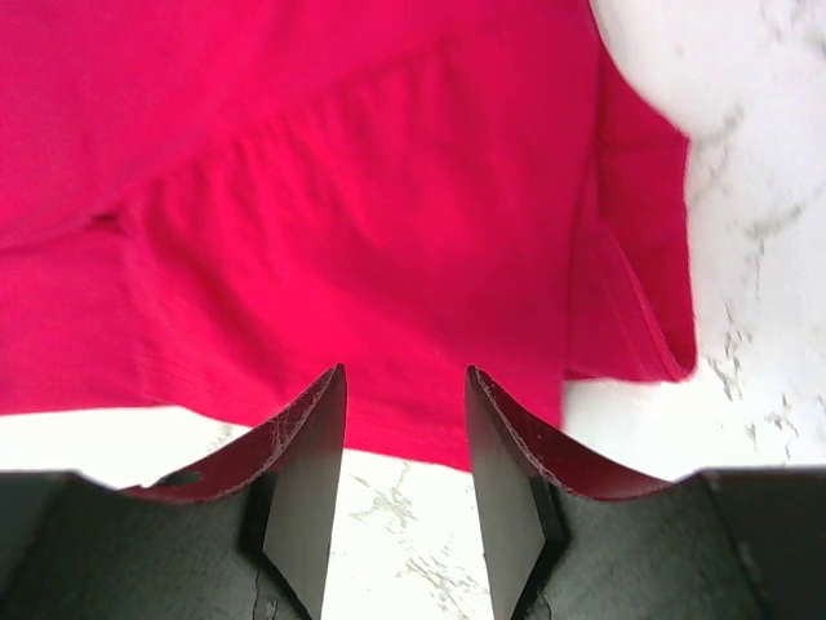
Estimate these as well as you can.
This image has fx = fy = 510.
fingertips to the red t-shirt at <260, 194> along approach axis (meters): 0.089
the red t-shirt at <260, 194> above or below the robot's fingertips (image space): above
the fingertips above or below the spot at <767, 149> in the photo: below
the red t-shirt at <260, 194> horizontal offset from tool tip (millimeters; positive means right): -59
